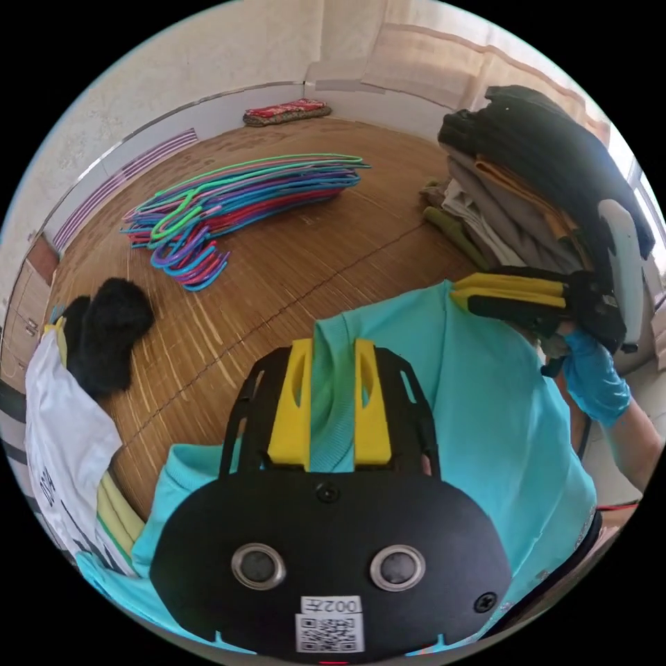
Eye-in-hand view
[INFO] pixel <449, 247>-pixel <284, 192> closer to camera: pixel <284, 192>
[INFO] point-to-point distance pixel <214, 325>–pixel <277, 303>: 9 centimetres
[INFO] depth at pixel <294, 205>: 34 centimetres
